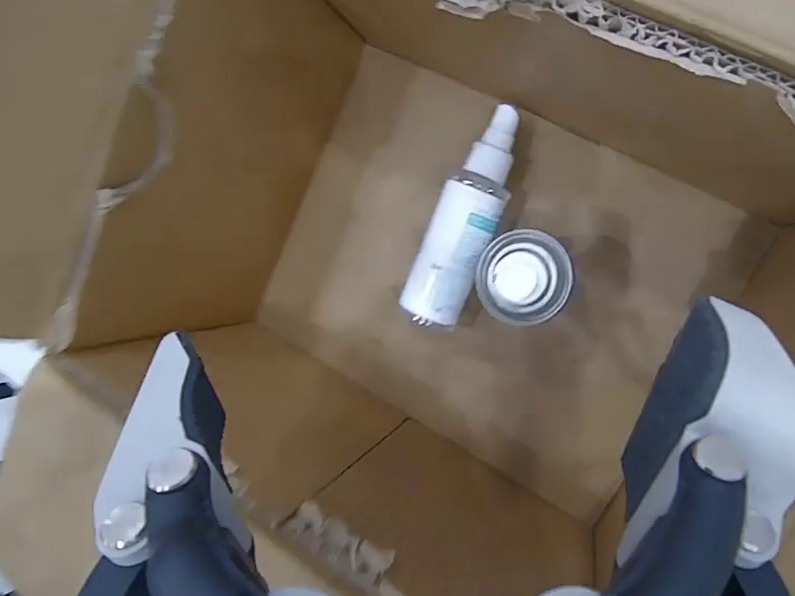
Judging by the image, how wide do you think the blue aerosol can near (x=525, y=274) is? Answer: Around 5.6 cm
Judging by the image, how wide do you think the slim white spray bottle near (x=462, y=224) is? Answer: Around 4.0 cm
What's the end-to-end length of the slim white spray bottle near (x=462, y=224)? Answer: Around 14.5 cm
